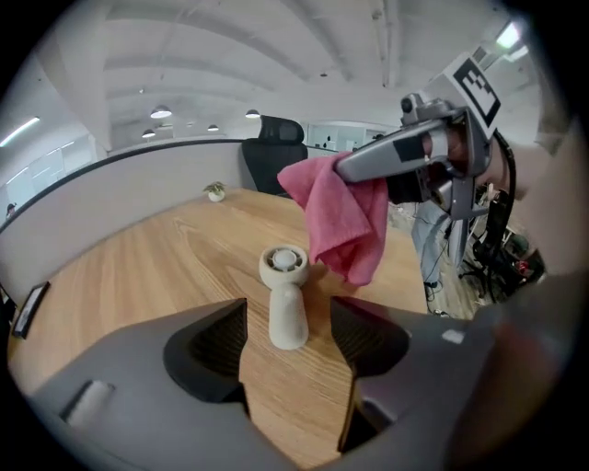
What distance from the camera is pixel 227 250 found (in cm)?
27.0

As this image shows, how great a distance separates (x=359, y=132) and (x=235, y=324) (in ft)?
18.607

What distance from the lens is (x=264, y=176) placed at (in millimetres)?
768

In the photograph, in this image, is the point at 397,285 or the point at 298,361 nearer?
the point at 298,361

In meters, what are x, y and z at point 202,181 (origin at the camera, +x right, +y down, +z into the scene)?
(-0.402, -0.237, 0.559)

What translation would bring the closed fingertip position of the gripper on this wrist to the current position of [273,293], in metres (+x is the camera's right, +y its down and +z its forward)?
(-0.027, 0.019, 0.045)

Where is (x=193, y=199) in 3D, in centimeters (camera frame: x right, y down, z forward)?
(-43.1, -15.1, 54.1)

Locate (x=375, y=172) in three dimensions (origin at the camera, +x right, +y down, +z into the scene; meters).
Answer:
(0.073, -0.052, 0.103)

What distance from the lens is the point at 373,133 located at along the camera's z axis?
3661 mm

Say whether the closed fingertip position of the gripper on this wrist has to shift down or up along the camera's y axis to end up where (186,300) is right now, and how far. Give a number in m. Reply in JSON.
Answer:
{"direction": "down", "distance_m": 0.049}

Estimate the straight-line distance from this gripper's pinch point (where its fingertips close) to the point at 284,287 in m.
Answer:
0.053

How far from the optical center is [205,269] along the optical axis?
8.87 inches

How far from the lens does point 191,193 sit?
0.533m

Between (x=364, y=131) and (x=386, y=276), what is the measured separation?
18.097ft

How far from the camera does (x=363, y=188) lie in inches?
4.77

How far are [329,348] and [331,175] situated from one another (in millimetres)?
183

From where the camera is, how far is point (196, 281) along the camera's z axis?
0.658 ft

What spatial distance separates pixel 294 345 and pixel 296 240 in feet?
0.708

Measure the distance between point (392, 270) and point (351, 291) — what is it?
106 mm

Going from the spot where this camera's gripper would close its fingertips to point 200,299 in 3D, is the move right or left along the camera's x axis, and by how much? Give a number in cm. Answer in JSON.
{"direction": "left", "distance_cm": 14.1}

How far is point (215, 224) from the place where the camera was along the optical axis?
362 mm

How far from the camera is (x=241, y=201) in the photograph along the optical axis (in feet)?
1.705

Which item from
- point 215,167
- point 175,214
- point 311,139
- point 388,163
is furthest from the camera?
point 311,139

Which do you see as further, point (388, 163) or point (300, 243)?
point (300, 243)

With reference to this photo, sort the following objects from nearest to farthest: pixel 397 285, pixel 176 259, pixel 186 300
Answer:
pixel 186 300 → pixel 397 285 → pixel 176 259

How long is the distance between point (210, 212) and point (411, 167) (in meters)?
0.505

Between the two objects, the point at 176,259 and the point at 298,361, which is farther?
the point at 176,259
